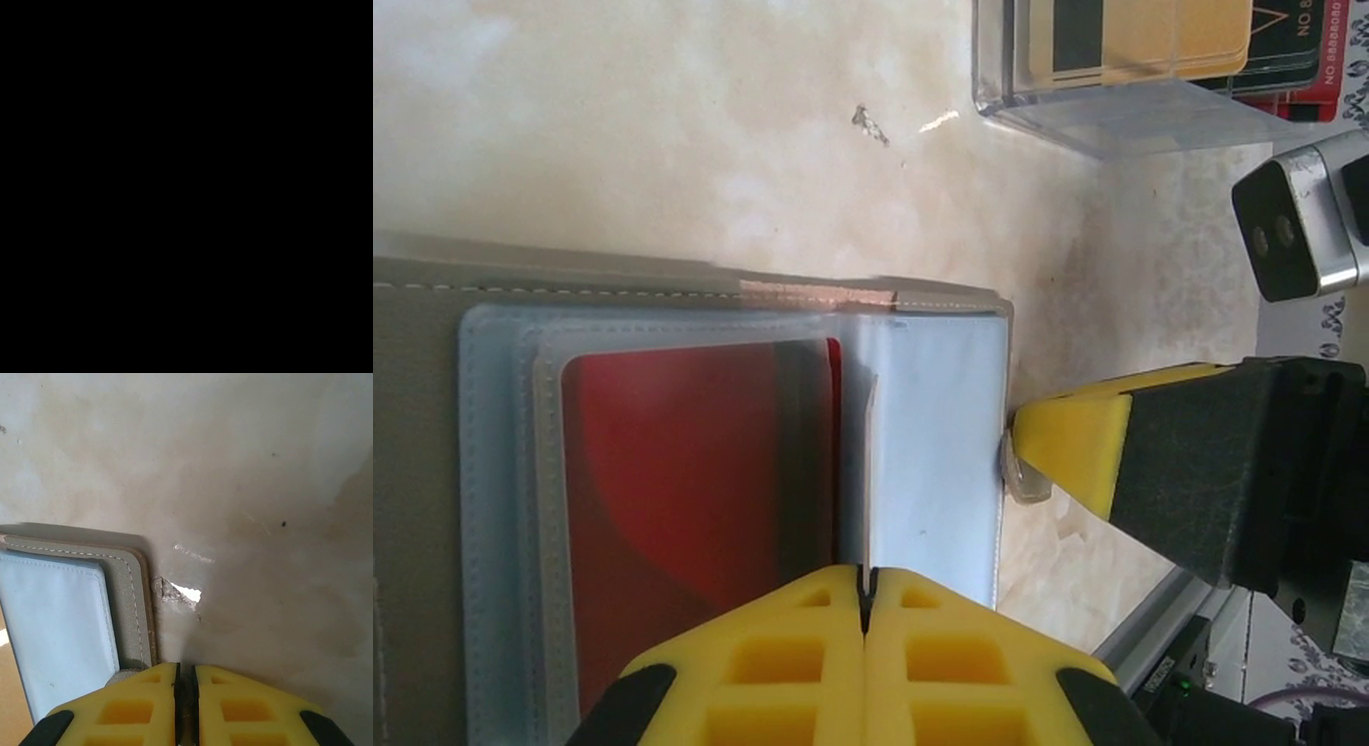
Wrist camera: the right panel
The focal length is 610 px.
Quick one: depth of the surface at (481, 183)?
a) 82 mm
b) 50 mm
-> a
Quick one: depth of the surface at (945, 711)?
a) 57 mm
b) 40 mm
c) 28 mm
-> a
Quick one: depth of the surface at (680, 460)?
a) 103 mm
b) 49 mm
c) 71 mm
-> a
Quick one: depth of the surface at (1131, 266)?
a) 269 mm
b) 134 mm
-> a
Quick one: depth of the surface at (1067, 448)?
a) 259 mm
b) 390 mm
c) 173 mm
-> c
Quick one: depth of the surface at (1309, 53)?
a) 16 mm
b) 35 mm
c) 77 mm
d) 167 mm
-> d
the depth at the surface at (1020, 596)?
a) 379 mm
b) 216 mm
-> b
